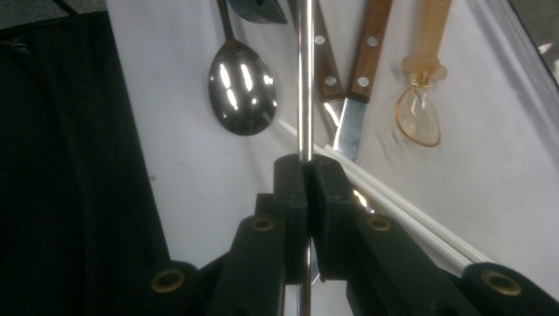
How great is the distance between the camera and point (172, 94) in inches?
6.56

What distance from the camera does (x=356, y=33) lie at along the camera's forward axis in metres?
0.181

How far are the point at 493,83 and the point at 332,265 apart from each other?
176 mm

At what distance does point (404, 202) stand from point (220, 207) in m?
0.100

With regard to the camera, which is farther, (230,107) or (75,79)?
(75,79)

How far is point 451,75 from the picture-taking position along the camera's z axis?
0.581 feet

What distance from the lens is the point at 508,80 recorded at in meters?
0.178

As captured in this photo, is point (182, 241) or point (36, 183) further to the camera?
point (36, 183)

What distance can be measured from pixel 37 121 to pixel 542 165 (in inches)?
12.91

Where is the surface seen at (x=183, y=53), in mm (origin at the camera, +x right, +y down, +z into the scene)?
(-58, -64, 173)

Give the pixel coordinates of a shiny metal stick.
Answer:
[303, 79]

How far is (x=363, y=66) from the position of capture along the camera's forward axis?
0.535 ft

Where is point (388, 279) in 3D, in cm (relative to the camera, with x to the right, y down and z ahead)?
(1.9, 2.2, 5.1)

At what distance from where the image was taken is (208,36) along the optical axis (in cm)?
17.6

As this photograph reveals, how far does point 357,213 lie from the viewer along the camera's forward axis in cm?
7.0

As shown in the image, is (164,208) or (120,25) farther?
(120,25)

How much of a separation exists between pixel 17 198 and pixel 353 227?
208 mm

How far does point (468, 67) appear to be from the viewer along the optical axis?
0.179 meters
